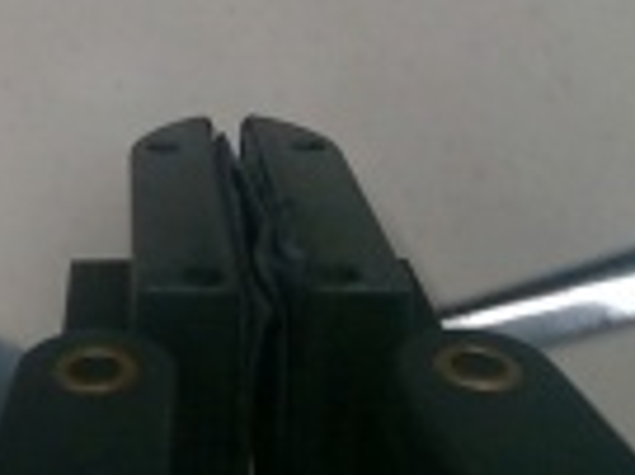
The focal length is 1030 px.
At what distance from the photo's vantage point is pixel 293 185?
0.088m

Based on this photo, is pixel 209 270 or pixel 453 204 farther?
pixel 453 204

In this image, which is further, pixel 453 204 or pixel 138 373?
pixel 453 204

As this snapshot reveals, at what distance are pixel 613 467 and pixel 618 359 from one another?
4.9cm

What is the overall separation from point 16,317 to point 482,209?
5.4cm

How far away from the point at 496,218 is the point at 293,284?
0.046 metres

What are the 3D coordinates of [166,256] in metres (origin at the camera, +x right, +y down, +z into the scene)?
(-0.012, 0.001, 0.079)

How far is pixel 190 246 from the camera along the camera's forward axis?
8.1cm

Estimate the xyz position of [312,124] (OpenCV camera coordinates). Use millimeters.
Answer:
(-1, -13, 122)

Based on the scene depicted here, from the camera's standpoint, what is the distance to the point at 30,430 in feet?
0.210

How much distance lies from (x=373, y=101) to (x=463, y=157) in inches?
0.48

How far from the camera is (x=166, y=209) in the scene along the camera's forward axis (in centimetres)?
8.5

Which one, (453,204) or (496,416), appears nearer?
(496,416)

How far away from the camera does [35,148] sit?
119mm

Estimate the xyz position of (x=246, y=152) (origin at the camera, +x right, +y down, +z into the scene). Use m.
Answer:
(-0.007, -0.008, 0.096)

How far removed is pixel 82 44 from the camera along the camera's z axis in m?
0.124

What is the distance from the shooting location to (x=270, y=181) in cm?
8.9

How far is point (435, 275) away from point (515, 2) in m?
0.037

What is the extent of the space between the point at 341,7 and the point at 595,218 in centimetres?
3.9

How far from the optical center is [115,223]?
0.108 meters

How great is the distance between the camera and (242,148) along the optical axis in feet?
0.319
